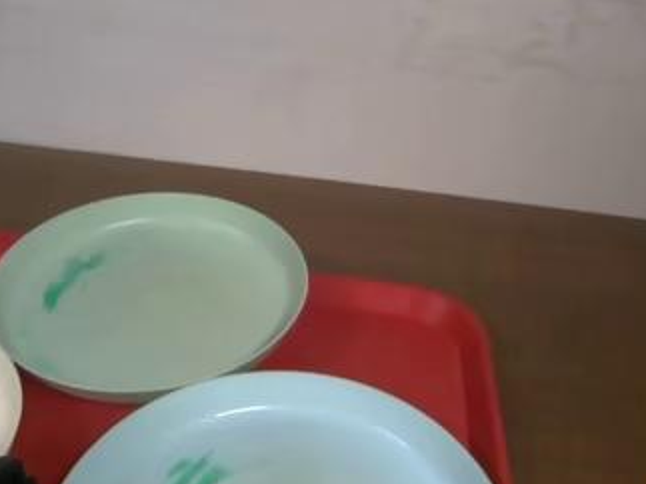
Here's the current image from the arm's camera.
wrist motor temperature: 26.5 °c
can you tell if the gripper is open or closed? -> no, not enough of the gripper is in view to tell.
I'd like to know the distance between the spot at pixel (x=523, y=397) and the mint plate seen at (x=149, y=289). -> 24.0 cm or so.
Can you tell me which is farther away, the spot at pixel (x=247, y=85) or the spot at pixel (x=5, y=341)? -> The spot at pixel (x=247, y=85) is the more distant one.
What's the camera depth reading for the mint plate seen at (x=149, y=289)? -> Depth: 41.9 cm.
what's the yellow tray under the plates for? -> the tray is actually red, and it's holding the plates
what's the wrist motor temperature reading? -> 26.5 °c
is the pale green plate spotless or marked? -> it's marked, with a green smudge on its surface.
